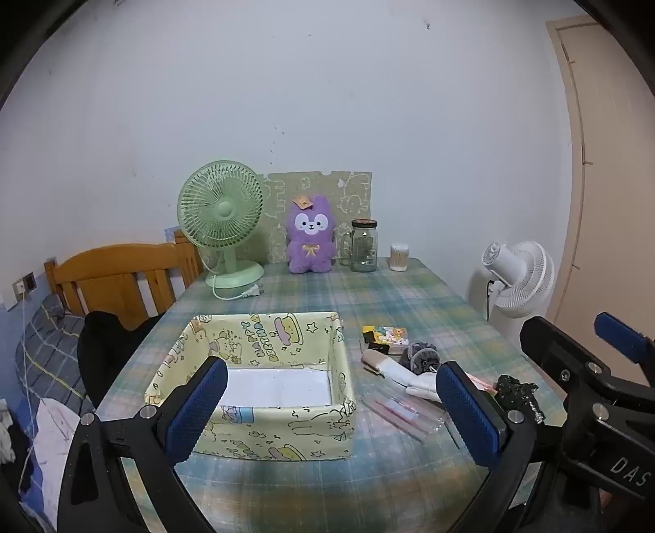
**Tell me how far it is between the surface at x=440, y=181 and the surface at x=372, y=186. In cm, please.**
Roughly 24.7 centimetres in a straight line.

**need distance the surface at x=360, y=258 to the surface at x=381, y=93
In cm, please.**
About 54.8 centimetres apart.

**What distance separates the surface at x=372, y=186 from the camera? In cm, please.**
It's about 74.8 centimetres away.

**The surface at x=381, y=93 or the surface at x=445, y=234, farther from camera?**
Probably the surface at x=445, y=234.

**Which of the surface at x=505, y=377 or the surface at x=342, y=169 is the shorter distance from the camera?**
The surface at x=505, y=377 sits closer.

